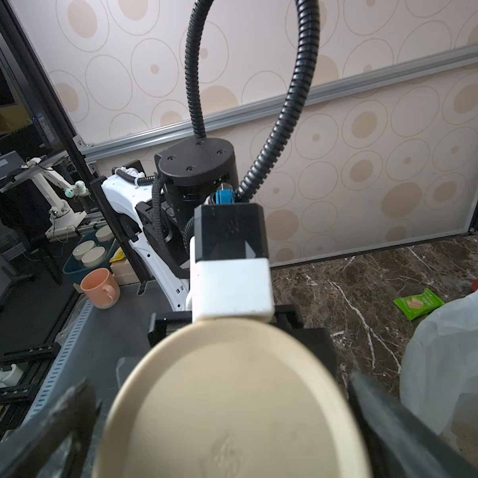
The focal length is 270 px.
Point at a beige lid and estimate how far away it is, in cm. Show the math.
Pixel: (231, 404)
Endpoints: (116, 398), (344, 398)
Span in pixels = 344 − 116 = 228 px
Actual span ≈ 7.2 cm
Distance from the camera = focal length × actual span ÷ span in pixels = 270 × 7.2 ÷ 228 = 8.5 cm
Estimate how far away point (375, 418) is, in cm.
7.8
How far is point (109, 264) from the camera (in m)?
0.89
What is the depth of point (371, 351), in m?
0.56
